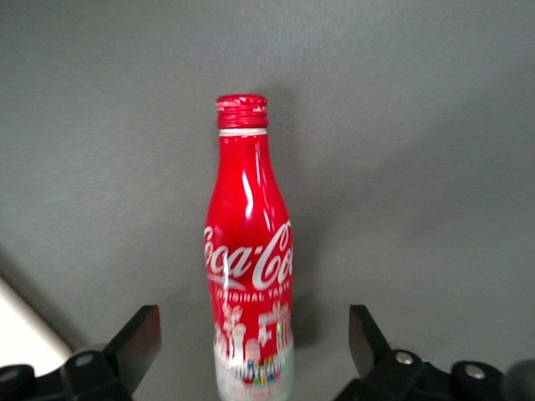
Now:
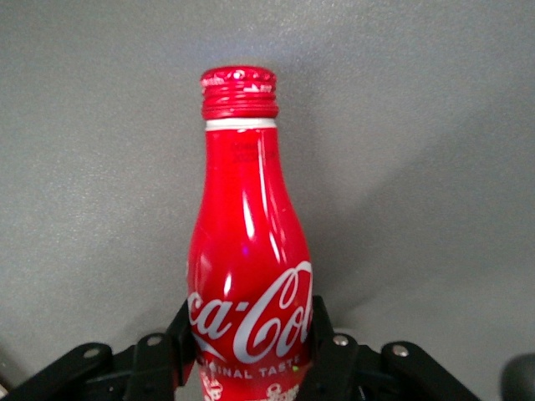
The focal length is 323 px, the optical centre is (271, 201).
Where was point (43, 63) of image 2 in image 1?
[79, 81]
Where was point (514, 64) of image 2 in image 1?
[423, 89]
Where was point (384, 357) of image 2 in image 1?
on the gripper
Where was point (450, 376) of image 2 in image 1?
on the gripper
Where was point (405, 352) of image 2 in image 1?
on the gripper
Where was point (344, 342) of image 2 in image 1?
on the gripper
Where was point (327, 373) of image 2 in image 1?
on the gripper
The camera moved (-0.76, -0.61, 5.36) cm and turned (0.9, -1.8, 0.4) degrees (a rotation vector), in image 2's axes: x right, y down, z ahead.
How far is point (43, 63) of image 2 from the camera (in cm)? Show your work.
In image 1: (79, 81)
Lens distortion: small
Corrected for the turn = (79, 81) rotated by (-0.9, 1.8, -0.4) degrees = (93, 90)
Parallax in x = 93 - 43 = 50 px
Pixels from centre = 93 - 271 = -178 px
Depth = (focal length * move right - pixels from centre * move ahead) / parallax = (323 * (-0.76) - (-178) * 5.36) / 50 = (-245.48 - (-954.08)) / 50 = 708.6 / 50 = 14.2 cm
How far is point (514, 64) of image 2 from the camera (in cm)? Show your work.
In image 1: (423, 89)
Lens distortion: small
Corrected for the turn = (423, 89) rotated by (-0.9, 1.8, -0.4) degrees = (434, 92)
Parallax in x = 434 - 514 = -80 px
Pixels from centre = 434 - 271 = 163 px
Depth = (focal length * move right - pixels from centre * move ahead) / parallax = (323 * (-0.76) - 163 * 5.36) / (-80) = (-245.48 - 873.68) / (-80) = -1119.16 / (-80) = 14.0 cm
